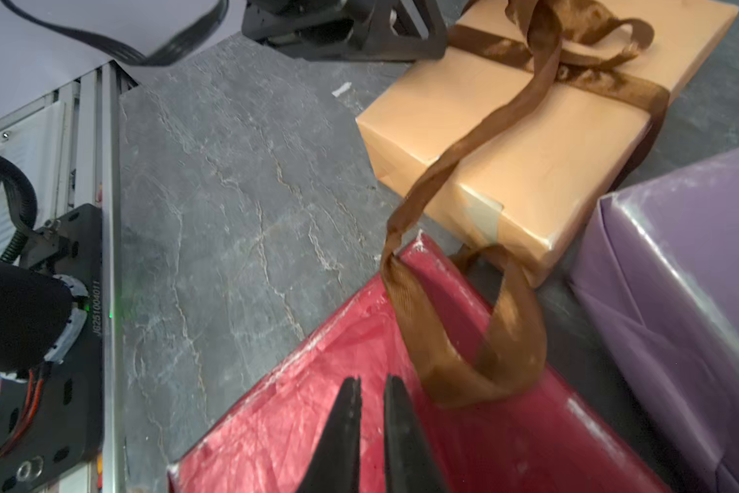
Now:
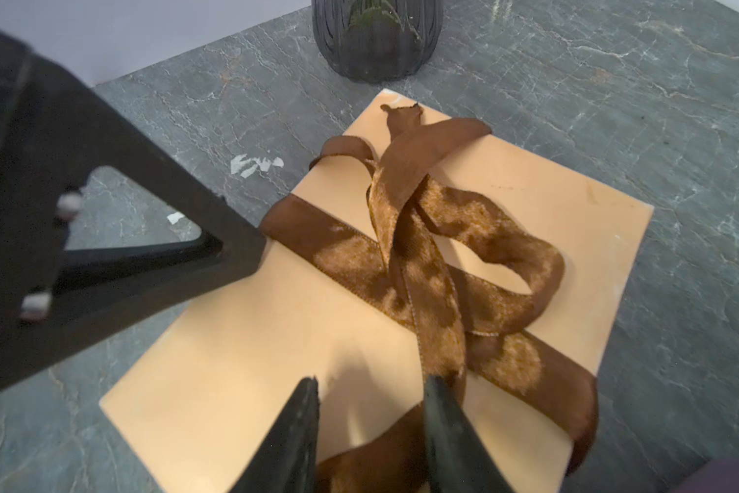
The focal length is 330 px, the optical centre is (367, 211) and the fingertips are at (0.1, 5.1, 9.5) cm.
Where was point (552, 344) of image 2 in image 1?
[638, 76]
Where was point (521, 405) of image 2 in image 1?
[614, 99]
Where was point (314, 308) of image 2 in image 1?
[484, 74]
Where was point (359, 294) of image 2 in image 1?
[509, 64]
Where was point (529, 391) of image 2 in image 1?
[619, 94]
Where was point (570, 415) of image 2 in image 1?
[650, 104]
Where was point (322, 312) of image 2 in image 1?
[488, 76]
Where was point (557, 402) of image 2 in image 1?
[640, 99]
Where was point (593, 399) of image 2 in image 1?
[666, 100]
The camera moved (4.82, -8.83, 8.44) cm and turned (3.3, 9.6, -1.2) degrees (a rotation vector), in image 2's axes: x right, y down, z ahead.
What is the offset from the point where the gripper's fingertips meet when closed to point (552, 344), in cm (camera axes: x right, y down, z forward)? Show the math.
Same point in image 1: (638, 76)
Lens distortion: small, but non-square pixels can throw off triangulation
Estimated depth ≈ 10.1 cm
Right of the camera ≈ 5.6 cm
Down from the camera ≈ 3.8 cm
From the fingertips = (right, down, depth) − fingertips = (5.6, 3.8, 10.1) − (0.1, 5.1, 9.5) = (5.5, -1.3, 0.6) cm
Between the fingers? no
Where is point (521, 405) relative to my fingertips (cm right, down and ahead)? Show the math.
Same point in image 1: (614, 99)
Lens distortion: small, but non-square pixels can throw off triangulation
Estimated depth ≈ 9.3 cm
Right of the camera ≈ 4.3 cm
Down from the camera ≈ 5.1 cm
From the fingertips = (right, down, depth) − fingertips = (4.3, 5.1, 9.3) − (0.1, 5.1, 9.5) = (4.2, 0.0, -0.2) cm
Between the fingers? maybe
